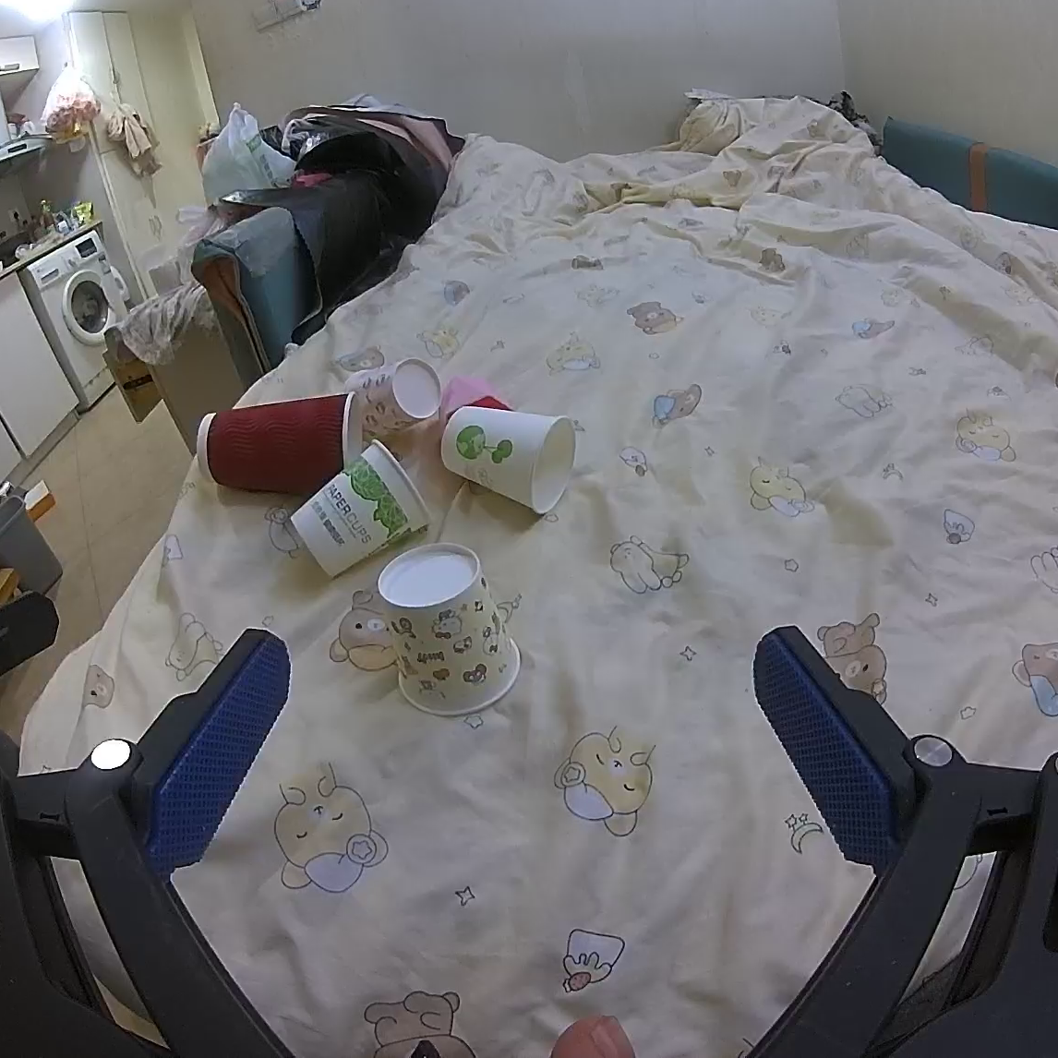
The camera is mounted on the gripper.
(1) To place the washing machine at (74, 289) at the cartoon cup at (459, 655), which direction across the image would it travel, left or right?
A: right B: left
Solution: A
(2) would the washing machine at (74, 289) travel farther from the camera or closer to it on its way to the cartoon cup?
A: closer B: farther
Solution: A
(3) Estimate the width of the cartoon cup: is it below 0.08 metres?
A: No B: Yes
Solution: B
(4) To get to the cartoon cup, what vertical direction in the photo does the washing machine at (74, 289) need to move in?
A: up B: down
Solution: B
